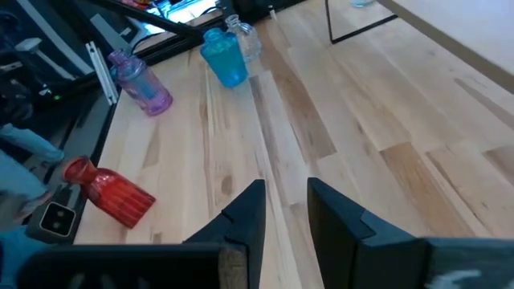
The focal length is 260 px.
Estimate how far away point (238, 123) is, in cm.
43.1
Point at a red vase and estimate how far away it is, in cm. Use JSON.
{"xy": [111, 192], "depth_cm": 33.3}
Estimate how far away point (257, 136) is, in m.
0.399
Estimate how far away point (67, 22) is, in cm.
57.0
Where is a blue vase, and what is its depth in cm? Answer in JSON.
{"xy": [220, 50], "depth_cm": 44.5}
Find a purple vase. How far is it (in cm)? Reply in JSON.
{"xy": [136, 79], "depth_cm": 47.3}
